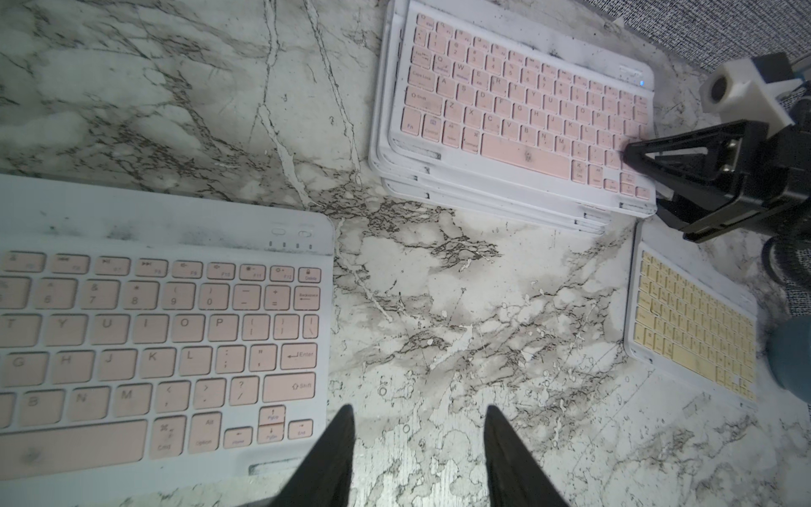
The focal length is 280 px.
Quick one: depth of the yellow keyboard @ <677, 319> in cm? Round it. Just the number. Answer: 32
